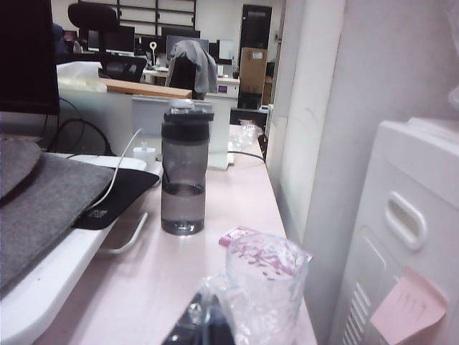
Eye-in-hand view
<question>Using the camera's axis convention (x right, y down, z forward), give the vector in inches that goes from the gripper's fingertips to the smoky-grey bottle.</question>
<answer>(-2.6, -1.5, 15.4)</answer>
